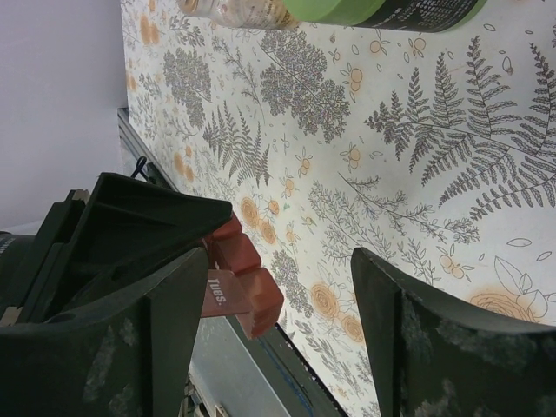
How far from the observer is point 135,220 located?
0.20 meters

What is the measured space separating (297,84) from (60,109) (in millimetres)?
655

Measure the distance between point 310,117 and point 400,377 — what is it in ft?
0.82

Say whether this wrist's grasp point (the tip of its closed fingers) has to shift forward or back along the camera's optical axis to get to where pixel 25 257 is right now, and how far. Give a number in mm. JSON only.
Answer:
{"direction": "forward", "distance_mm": 20}

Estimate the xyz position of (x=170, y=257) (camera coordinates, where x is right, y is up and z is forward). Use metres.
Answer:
(-0.064, -0.026, 0.196)

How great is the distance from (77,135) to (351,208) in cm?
74.5

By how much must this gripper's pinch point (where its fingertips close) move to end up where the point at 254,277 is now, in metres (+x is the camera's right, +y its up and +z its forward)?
(-0.014, -0.019, 0.050)

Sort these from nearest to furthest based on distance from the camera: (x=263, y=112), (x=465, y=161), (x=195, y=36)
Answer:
(x=465, y=161) → (x=263, y=112) → (x=195, y=36)

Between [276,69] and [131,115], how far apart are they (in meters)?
0.52

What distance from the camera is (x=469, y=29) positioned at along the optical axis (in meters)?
0.19

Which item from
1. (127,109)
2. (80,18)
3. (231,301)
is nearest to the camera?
(231,301)

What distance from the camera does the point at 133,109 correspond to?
70.5 centimetres

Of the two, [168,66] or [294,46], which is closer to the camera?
[294,46]

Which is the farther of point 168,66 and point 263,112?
point 168,66

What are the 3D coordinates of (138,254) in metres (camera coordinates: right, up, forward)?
(-0.076, -0.023, 0.180)

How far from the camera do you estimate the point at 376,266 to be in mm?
114

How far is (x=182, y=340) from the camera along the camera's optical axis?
0.11m

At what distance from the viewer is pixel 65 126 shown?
0.75 metres

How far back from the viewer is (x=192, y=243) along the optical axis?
20.5 centimetres

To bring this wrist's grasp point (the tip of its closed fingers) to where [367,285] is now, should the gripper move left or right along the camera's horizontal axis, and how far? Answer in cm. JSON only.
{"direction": "right", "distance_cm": 3.3}

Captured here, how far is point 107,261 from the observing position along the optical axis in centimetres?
18.0

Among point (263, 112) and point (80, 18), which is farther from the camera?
point (80, 18)

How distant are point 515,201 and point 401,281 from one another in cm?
13.8

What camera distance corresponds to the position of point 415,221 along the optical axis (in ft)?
0.81

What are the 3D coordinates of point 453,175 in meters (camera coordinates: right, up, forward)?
(0.111, 0.024, 0.217)

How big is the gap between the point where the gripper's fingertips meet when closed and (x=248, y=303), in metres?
0.05

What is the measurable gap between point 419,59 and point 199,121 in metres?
0.33
